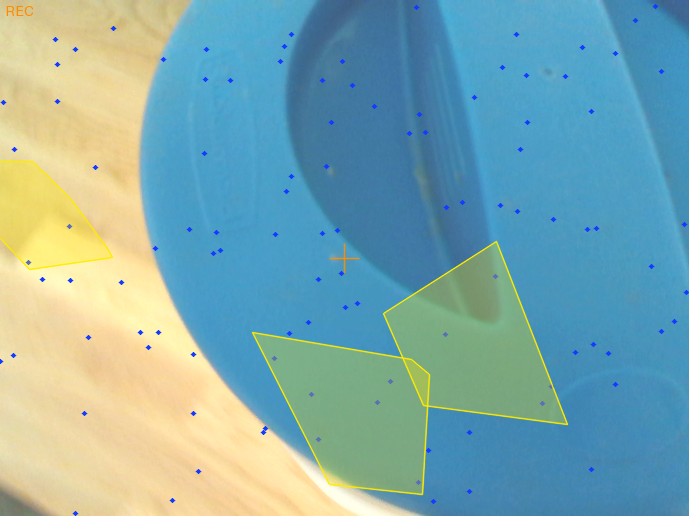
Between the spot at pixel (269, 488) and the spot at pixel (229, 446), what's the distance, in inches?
The Euclidean distance from the spot at pixel (269, 488) to the spot at pixel (229, 446) measures 1.7 inches.

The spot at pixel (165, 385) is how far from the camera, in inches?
In this image, the depth of the spot at pixel (165, 385) is roughly 19.6 inches.

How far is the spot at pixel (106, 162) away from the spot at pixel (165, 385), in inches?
A string stretched from the spot at pixel (106, 162) to the spot at pixel (165, 385) would measure 7.6 inches.

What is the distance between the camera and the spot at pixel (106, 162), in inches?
Seen from the camera, the spot at pixel (106, 162) lies at a depth of 21.4 inches.

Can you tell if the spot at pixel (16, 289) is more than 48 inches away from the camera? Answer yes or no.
No.

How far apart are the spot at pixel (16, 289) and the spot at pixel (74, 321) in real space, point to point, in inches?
Between the spot at pixel (16, 289) and the spot at pixel (74, 321), the distance is 2.2 inches.

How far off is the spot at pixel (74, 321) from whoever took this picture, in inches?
Looking through the camera, the spot at pixel (74, 321) is about 20.0 inches away.

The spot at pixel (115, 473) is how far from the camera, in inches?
Along the camera's viewing axis, the spot at pixel (115, 473) is 19.0 inches out.

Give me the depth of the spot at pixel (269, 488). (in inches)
The spot at pixel (269, 488) lies at roughly 18.9 inches from the camera.

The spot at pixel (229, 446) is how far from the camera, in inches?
The distance from the camera to the spot at pixel (229, 446) comes out to 19.2 inches.

